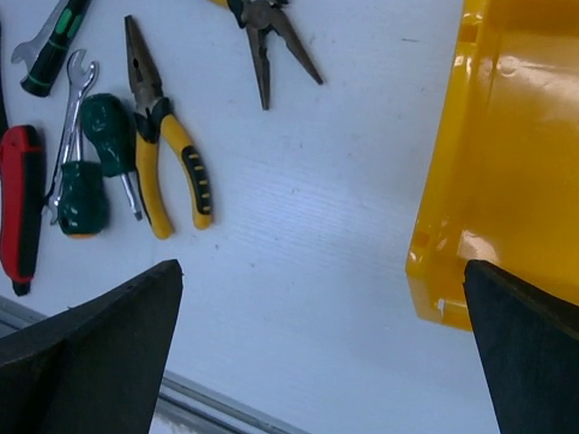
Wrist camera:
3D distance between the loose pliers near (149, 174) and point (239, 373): 16.1 centimetres
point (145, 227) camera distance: 37.7 centimetres
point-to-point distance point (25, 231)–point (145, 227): 12.5 centimetres
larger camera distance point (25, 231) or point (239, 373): point (25, 231)
